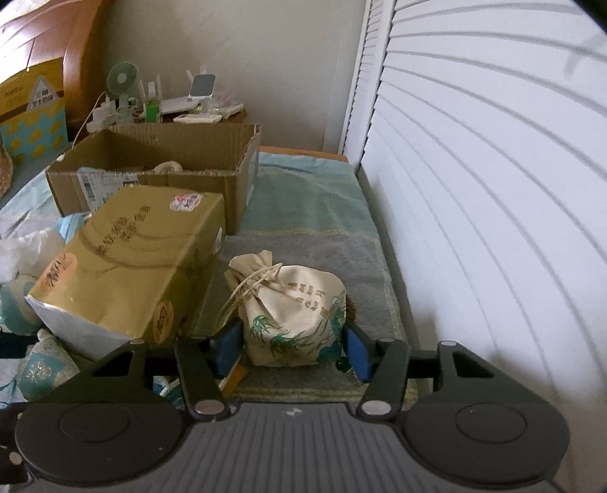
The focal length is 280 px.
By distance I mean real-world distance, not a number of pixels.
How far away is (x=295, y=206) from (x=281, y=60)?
0.724 m

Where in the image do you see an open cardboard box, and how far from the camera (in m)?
[152,159], 0.329 m

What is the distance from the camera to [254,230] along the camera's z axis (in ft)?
0.867

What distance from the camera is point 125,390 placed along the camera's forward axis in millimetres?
54

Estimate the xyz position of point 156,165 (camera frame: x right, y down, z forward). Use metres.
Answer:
(-0.187, -0.129, 0.334)

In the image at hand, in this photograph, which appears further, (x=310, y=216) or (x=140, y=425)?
(x=310, y=216)

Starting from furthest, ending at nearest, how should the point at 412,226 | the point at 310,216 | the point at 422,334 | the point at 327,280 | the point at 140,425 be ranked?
1. the point at 310,216
2. the point at 412,226
3. the point at 422,334
4. the point at 327,280
5. the point at 140,425

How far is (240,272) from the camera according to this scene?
160 millimetres

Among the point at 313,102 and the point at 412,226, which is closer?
the point at 412,226

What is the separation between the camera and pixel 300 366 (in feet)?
0.555

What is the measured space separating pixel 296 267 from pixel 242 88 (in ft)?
2.903

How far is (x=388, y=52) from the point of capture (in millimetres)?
315

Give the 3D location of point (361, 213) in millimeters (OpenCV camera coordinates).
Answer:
(74, -53, 306)

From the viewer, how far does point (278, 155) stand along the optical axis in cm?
40.1

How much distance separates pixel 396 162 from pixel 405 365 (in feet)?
0.900

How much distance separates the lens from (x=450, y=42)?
0.155 meters

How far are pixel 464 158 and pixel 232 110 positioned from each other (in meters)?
0.743

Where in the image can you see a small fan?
(121, 80)

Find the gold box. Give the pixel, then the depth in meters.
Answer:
(129,266), 0.140 meters

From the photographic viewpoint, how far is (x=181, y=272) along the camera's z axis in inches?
6.01
